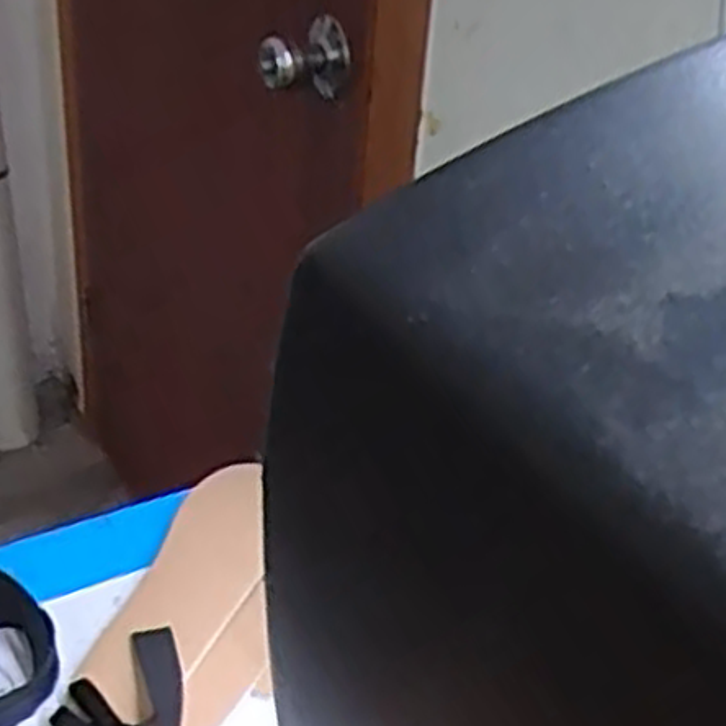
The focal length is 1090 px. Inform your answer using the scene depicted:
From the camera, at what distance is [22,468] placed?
1796 millimetres

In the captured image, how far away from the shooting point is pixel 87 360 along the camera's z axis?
6.337 ft

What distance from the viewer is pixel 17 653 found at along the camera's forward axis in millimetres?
596

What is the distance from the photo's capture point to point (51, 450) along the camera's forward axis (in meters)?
1.840

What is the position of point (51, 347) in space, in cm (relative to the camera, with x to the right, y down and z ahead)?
(-55.1, -2.7, 191.0)

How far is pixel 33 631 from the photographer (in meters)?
0.599

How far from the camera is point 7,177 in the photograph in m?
1.652

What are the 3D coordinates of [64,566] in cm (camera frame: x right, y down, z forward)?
(-17.8, 12.1, 64.6)

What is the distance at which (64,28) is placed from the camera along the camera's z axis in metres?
1.603

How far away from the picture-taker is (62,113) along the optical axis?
1.667 meters

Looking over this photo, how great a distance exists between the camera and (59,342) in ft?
6.241
